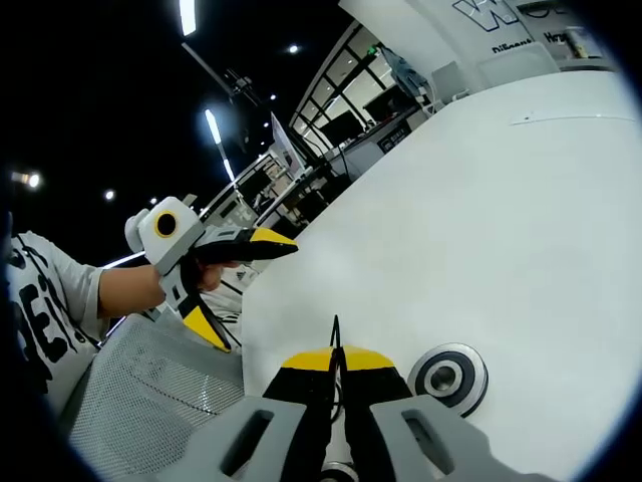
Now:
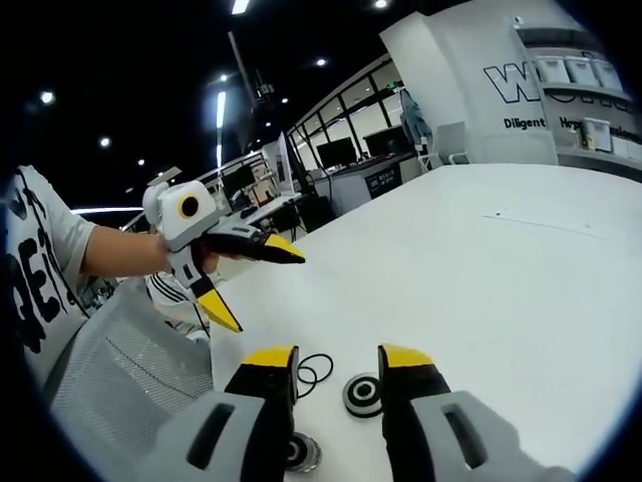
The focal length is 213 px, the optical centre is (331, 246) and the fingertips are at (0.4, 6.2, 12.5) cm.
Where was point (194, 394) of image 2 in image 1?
[220, 409]
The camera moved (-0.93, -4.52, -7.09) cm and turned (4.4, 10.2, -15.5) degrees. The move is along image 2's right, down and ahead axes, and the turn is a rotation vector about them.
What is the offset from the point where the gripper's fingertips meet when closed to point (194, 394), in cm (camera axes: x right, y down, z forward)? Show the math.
Same point in image 1: (220, 409)
Lens distortion: large, but it mostly cancels out here
Corrected for the turn = (220, 409) rotated by (-4.4, -10.2, 15.5) degrees = (103, 414)
Disparity in x = 103 − 194 = -91 px
Pixels from centre = 103 − 331 = -228 px
Depth = (focal length × move right − pixels from centre × move ahead) ÷ disparity = (213 × (-0.93) − (-228) × (-7.09)) ÷ (-91) = (-198.09 − 1616.52) ÷ (-91) = -1814.61 ÷ (-91) = 19.9 cm
Right of the camera ≈ -19.6 cm
Down from the camera ≈ 21.0 cm
Offset = (right, down, depth) − fingertips = (-19.6, 21.0, 19.9) − (0.4, 6.2, 12.5) = (-20.0, 14.8, 7.4) cm
Between the fingers? no
